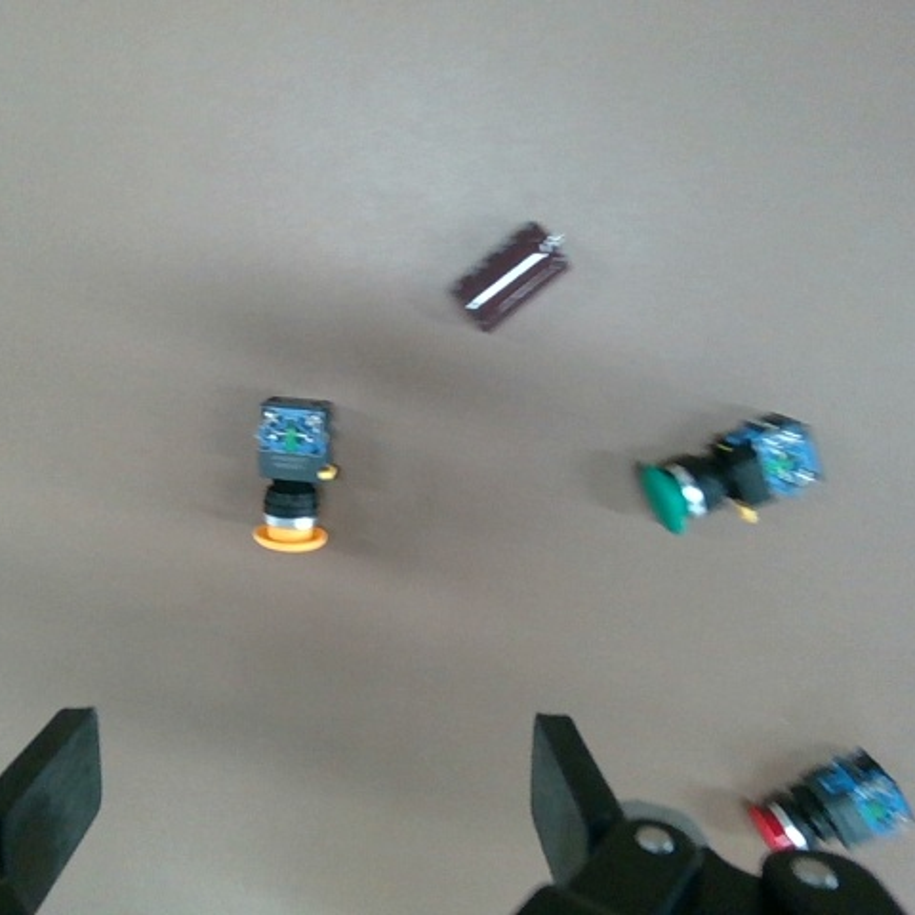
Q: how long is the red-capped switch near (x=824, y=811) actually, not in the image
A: About 7.7 centimetres, I think.
